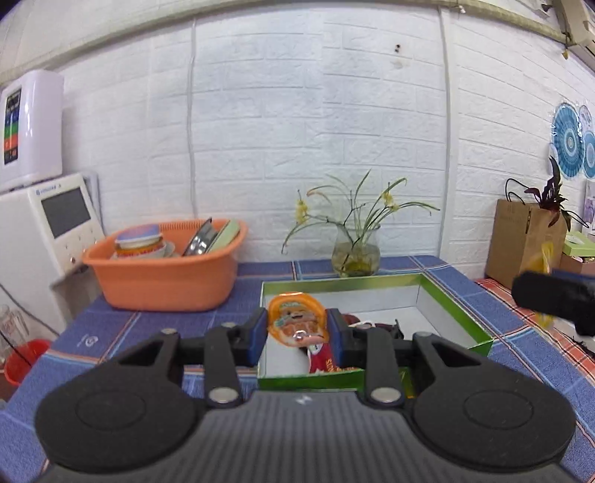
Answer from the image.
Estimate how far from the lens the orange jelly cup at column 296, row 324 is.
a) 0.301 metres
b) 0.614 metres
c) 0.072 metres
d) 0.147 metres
d
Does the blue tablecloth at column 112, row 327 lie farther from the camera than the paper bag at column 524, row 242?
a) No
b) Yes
a
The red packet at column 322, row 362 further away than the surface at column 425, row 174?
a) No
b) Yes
a
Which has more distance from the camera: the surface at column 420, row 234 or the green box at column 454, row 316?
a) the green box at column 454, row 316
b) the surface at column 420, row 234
b
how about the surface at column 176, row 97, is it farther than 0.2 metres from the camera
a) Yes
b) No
a
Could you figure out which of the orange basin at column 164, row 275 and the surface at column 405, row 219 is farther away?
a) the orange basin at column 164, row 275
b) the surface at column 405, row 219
b
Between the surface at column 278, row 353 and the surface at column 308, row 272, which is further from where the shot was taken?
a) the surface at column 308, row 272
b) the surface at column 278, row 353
a
